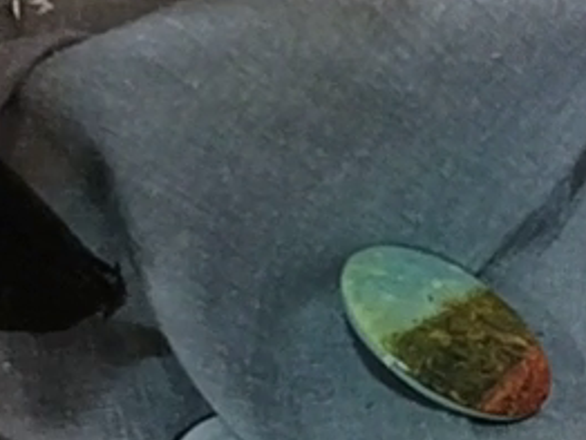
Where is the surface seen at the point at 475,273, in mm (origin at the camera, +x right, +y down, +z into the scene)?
(37, 11, 152)

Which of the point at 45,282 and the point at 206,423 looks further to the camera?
the point at 206,423

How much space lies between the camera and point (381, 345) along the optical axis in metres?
0.122

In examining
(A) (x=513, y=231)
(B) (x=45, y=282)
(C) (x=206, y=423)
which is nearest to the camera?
(B) (x=45, y=282)

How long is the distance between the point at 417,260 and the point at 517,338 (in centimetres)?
2.4

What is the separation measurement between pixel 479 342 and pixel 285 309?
0.114 ft

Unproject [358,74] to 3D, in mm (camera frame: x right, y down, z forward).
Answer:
(11, -25, 130)

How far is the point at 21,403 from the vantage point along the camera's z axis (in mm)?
119

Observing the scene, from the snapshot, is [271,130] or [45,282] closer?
[45,282]

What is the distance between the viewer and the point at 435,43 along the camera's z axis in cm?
13.3

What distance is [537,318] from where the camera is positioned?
15.4 cm

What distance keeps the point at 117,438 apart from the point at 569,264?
0.101 metres

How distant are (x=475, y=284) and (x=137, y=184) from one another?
0.066 m

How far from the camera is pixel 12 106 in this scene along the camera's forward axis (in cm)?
11.7

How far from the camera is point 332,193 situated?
0.133 metres

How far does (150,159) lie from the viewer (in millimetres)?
118

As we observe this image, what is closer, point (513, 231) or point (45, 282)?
point (45, 282)

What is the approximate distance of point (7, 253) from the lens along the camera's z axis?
95mm

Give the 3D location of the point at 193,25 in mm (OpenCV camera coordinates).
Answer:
(-17, -32, 122)

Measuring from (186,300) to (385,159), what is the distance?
0.144 feet

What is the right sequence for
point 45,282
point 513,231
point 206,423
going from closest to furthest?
point 45,282 < point 206,423 < point 513,231

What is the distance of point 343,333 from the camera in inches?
5.09
